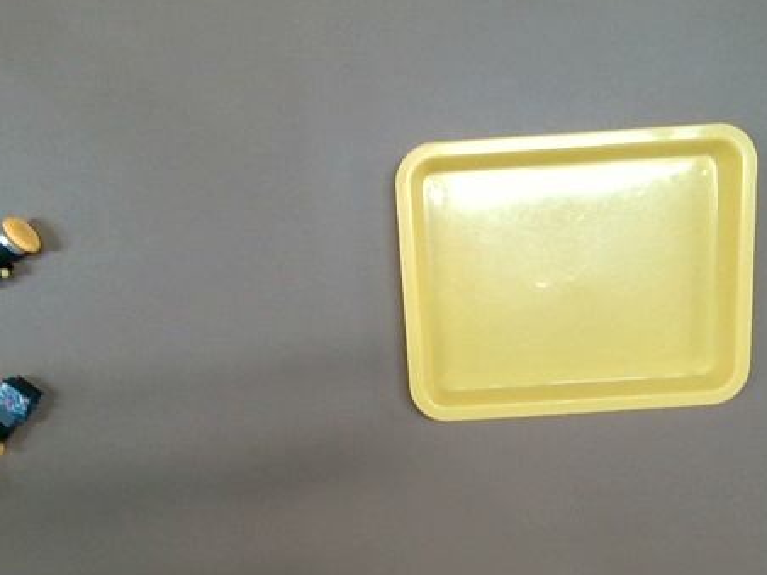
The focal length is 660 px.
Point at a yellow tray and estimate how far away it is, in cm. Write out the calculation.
Pixel: (577, 272)
Opposite edges: (403, 284), (753, 262)
Apparent size = √((753 − 403)² + (284 − 262)²) = 351 px
True size ≈ 33.2 cm
Depth = focal length × true size / apparent size = 660 × 33.2 / 351 = 62.4 cm
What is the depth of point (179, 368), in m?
0.672
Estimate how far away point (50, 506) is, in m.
0.704
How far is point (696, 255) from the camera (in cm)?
64.0
